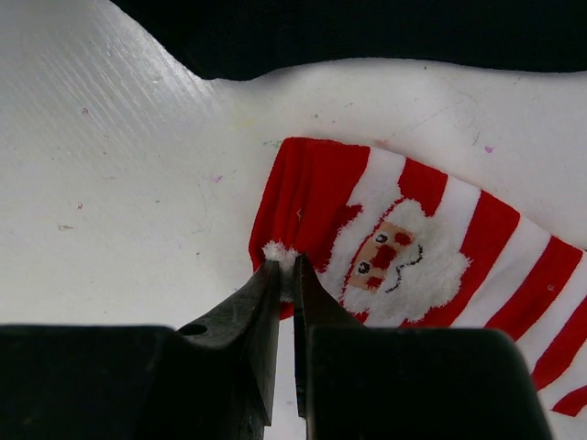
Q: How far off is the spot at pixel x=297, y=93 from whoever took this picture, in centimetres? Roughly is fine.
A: Around 13 centimetres
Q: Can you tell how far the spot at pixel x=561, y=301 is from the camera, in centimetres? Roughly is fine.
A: Around 15 centimetres
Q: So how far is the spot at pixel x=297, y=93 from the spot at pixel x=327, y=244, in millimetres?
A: Around 58 millimetres
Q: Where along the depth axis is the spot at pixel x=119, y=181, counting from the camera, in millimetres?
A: Around 153 millimetres
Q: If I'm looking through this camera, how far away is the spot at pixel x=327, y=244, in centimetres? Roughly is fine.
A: Around 14 centimetres
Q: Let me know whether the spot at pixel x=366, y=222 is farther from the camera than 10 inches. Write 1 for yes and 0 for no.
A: 0
